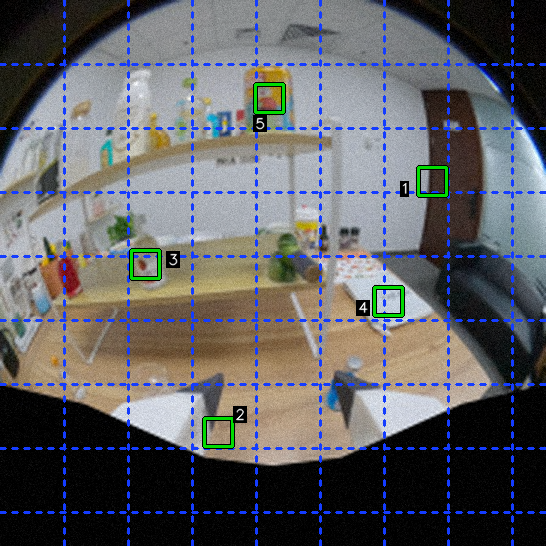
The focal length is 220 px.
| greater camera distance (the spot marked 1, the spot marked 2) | the spot marked 1 |
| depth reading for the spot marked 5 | 6.2 inches |
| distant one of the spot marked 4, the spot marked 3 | the spot marked 4 |
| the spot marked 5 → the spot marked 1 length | 119.0 inches |
